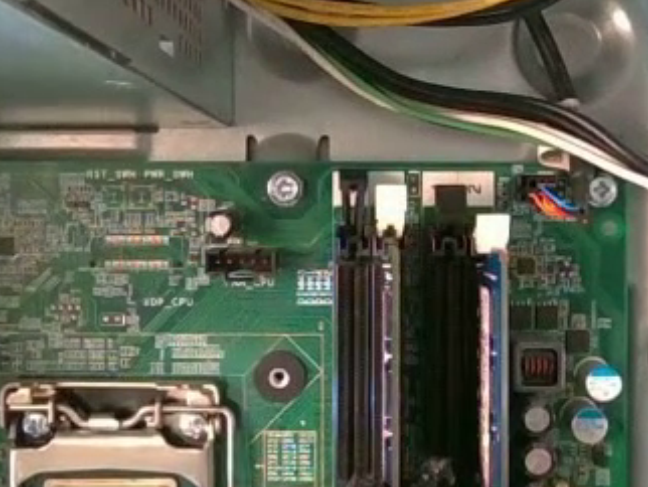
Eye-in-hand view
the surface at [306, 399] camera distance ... 18cm
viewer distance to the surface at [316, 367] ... 18cm
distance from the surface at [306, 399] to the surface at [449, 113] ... 7cm
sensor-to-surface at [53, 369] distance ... 19cm
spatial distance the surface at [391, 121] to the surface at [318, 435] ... 7cm
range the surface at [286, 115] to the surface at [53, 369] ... 8cm
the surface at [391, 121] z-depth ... 19cm
